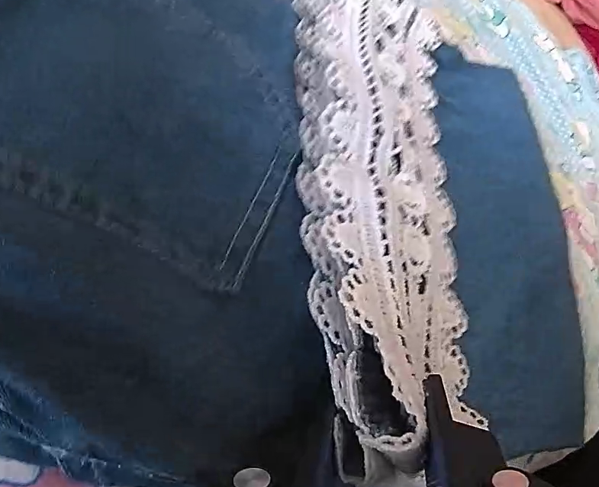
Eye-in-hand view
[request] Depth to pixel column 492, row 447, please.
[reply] 82 millimetres.
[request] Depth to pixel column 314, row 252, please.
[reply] 124 millimetres.
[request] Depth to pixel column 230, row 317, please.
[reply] 113 millimetres.
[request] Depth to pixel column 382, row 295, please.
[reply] 119 millimetres.
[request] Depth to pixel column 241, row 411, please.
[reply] 107 millimetres.
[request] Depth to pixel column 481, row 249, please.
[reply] 180 millimetres.
